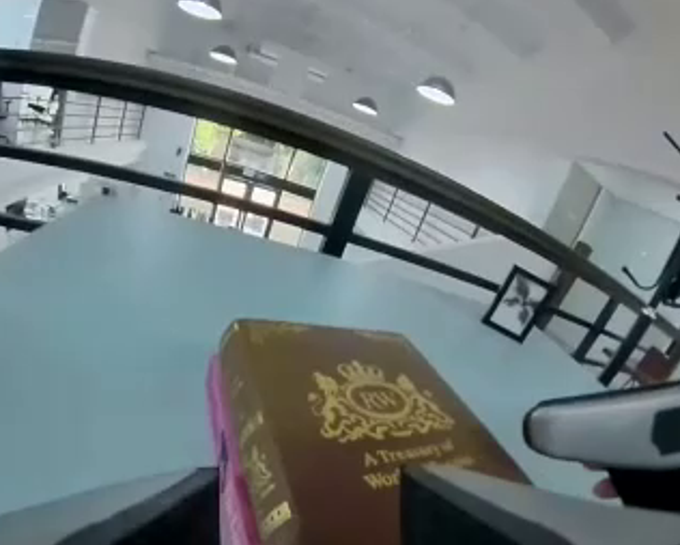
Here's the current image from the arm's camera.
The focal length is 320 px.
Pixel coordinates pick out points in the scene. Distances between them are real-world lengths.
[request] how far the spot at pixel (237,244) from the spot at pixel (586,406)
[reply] Approx. 56.4 cm.
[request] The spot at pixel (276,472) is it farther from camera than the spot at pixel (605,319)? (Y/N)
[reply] N.
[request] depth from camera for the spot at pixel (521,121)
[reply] Approx. 413.4 cm.
